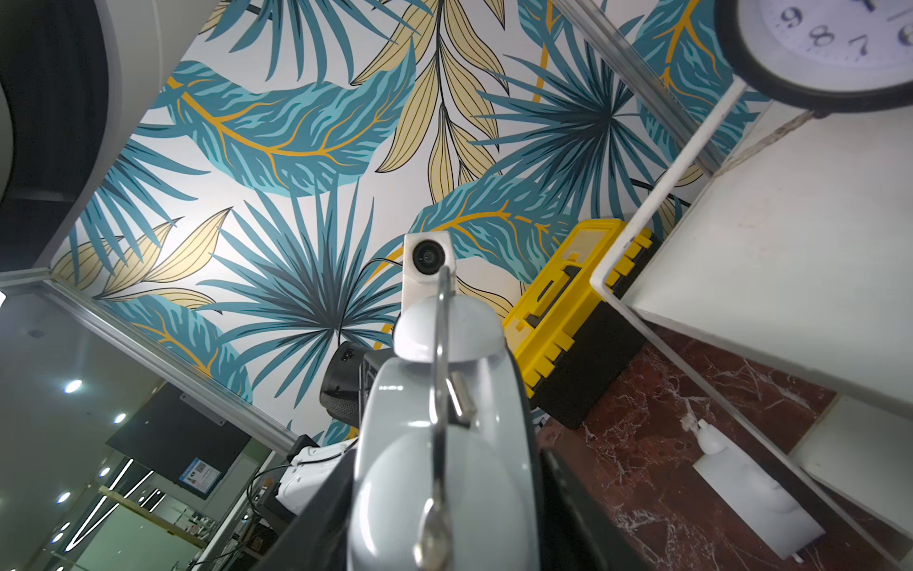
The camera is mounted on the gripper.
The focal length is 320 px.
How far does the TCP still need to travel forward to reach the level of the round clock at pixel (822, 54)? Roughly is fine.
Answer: About 10 cm along the axis.
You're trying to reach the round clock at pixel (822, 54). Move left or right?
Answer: Right, I think.
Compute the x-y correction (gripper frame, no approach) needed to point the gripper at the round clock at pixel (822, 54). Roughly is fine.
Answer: You'd move 15 cm right and 11 cm up.
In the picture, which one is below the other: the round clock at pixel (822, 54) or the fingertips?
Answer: In the picture, the fingertips are below the round clock at pixel (822, 54).
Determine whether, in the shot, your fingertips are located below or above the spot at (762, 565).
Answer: In the shot, the fingertips are above the spot at (762, 565).
